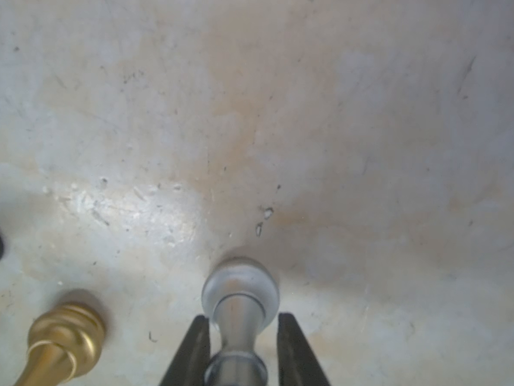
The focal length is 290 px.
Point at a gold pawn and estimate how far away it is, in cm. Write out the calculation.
Pixel: (67, 334)
Edges: (28, 345), (84, 374)
Apparent span = sqrt((84 - 28)^2 + (374 - 345)^2) = 63 px
Physical span ≈ 2.4 cm
Depth = focal length * physical span / apparent span = 290 * 2.4 / 63 = 11.0 cm
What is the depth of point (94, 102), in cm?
10.2
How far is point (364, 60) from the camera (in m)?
0.10
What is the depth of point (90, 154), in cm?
10.7
